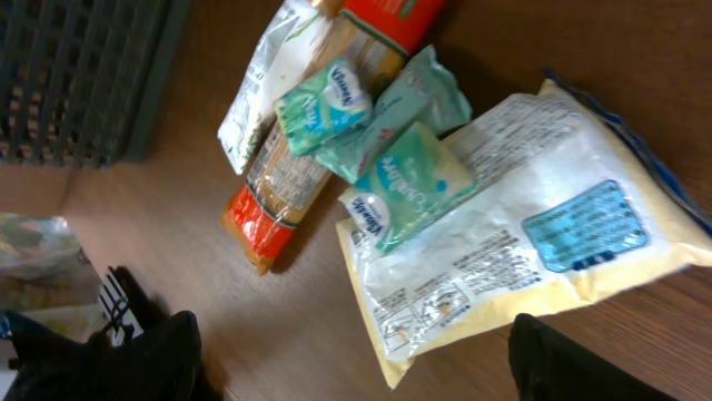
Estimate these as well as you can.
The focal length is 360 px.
the white-yellow bag located at (582, 224) z distance from camera (centimetres): 19.0
the white-yellow bag located at (582, 224) side relative to gripper (left/right): right
